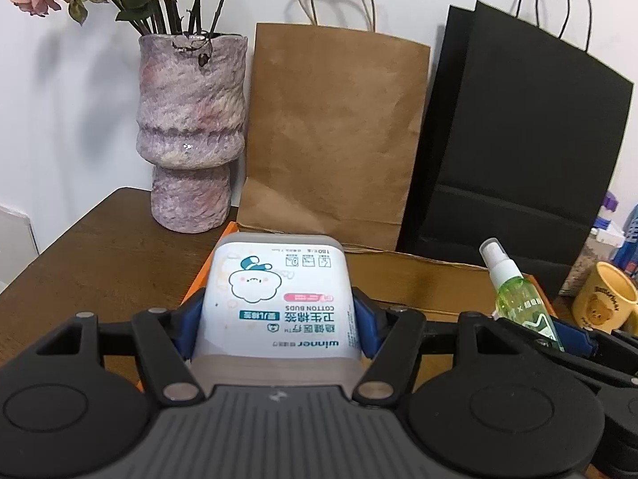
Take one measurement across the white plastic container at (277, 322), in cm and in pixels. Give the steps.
Physical span: about 5.7 cm
Opposite edges: (202, 313), (354, 314)
Span in pixels = sqrt((354 - 202)^2 + (314 - 313)^2) = 152 px
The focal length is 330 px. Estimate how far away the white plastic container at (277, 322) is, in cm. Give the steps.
Distance = focal length * physical span / span in pixels = 330 * 5.7 / 152 = 12.4 cm
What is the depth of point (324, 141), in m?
0.37
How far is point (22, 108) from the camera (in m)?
0.51
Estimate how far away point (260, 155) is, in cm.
41.2
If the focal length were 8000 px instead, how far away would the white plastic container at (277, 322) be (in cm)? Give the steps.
Distance = focal length * physical span / span in pixels = 8000 * 5.7 / 152 = 300.0 cm
